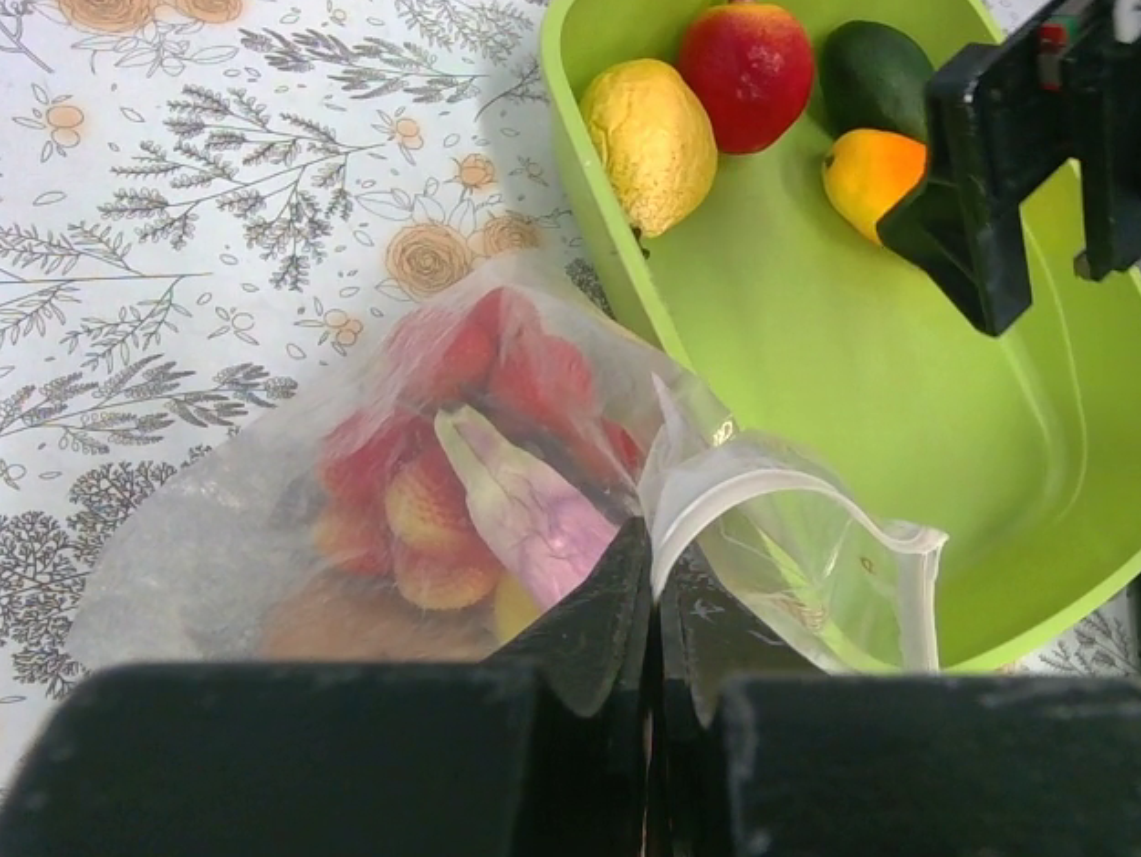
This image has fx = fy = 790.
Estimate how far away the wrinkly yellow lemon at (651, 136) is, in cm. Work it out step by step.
Actual size ≈ 7.4 cm
Endpoints: (616, 64), (690, 213)
Size in pixels = √((690 − 616)² + (213 − 64)²) = 166 px
Distance from the camera = focal length × actual size / size in pixels = 790 × 7.4 / 166 = 35.2 cm
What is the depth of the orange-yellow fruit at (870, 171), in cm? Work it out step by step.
Actual size ≈ 5.2 cm
Endpoints: (841, 215), (896, 134)
Size in pixels = √((896 − 841)² + (215 − 134)²) = 98 px
Distance from the camera = focal length × actual size / size in pixels = 790 × 5.2 / 98 = 41.9 cm
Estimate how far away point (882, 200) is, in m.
0.422
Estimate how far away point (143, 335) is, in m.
0.314
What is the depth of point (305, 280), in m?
0.344
